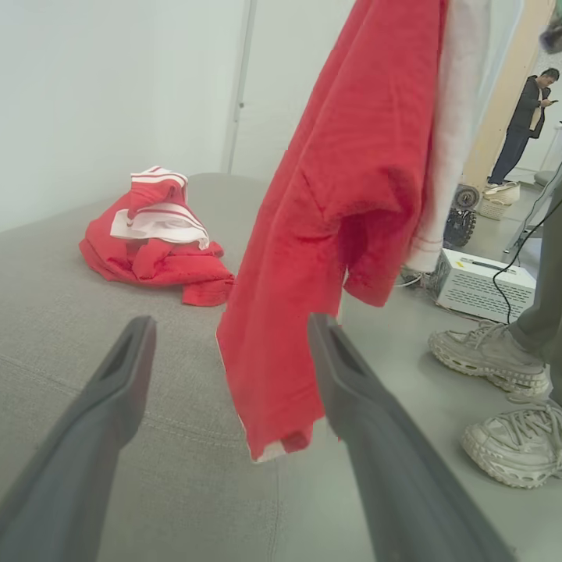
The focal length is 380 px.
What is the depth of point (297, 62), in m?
1.39
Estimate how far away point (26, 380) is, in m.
0.35
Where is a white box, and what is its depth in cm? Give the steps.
Pixel: (484, 284)
Edge pixels: (471, 315), (486, 259)
Apparent span = sqrt((486 - 471)**2 + (315 - 259)**2) = 58 px
Real span ~ 20.1 cm
Distance from the camera = focal length * real span / apparent span = 380 * 20.1 / 58 = 131.7 cm
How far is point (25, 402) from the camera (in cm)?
33.9
